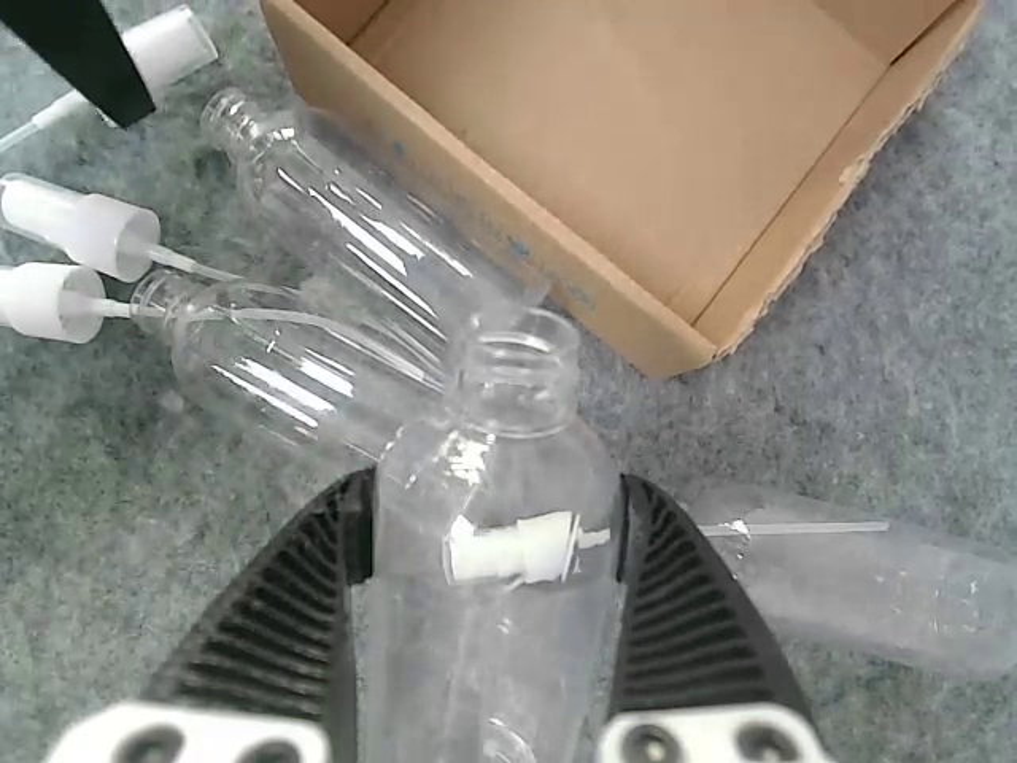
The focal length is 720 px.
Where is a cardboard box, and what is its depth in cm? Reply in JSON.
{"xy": [665, 151], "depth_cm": 25.0}
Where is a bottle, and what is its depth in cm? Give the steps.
Location: (881, 587)
Edges: (838, 642), (871, 518)
Span in the image = sqrt((871 - 838)^2 + (642 - 518)^2) = 128 px
Actual span ≈ 4.2 cm
Depth = focal length * actual span / span in the image = 720 * 4.2 / 128 = 23.6 cm
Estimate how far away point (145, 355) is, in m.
0.233
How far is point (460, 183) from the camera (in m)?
0.203
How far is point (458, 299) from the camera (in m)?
0.238
